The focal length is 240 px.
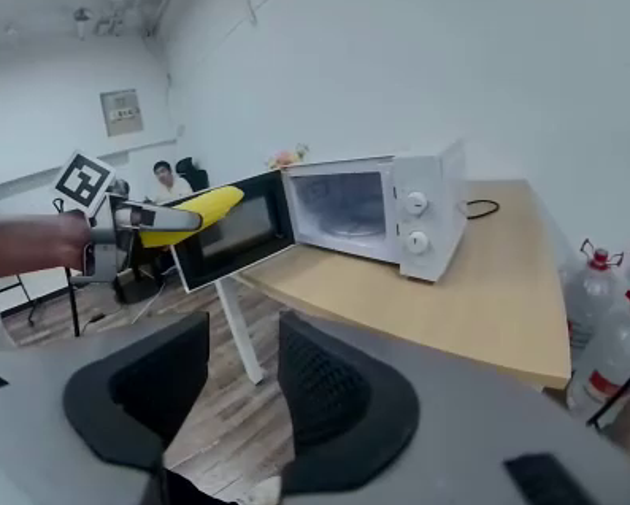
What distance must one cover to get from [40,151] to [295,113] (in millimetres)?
2475

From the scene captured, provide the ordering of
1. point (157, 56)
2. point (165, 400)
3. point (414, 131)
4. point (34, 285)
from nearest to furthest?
point (165, 400), point (414, 131), point (34, 285), point (157, 56)

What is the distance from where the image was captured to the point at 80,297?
66.80 inches

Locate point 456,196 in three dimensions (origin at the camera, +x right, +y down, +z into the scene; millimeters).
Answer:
(310, -107, 509)

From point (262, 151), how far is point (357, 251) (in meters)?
1.392

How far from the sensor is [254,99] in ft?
4.905

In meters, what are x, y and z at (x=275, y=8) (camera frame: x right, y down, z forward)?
(-0.146, -1.526, 1.046)

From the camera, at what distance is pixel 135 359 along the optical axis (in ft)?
0.191

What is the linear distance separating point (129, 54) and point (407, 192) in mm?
3234

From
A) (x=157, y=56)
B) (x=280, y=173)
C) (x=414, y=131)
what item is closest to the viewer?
(x=280, y=173)

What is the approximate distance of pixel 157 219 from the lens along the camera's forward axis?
25.2 cm

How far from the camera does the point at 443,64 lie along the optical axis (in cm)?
84.8

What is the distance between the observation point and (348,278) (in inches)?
22.39

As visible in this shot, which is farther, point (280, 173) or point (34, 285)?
point (34, 285)

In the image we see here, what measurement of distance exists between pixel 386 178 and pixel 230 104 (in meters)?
1.766

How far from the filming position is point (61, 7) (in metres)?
0.624

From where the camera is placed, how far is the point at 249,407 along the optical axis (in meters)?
1.023

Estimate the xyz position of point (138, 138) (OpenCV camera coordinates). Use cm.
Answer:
(-191.8, -121.4, 198.3)

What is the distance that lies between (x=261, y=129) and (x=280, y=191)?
3.998 ft

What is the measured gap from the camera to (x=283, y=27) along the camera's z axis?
1.101 meters

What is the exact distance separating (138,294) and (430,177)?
2271 millimetres

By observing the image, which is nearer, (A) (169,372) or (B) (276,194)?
(A) (169,372)

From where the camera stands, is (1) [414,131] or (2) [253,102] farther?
(2) [253,102]
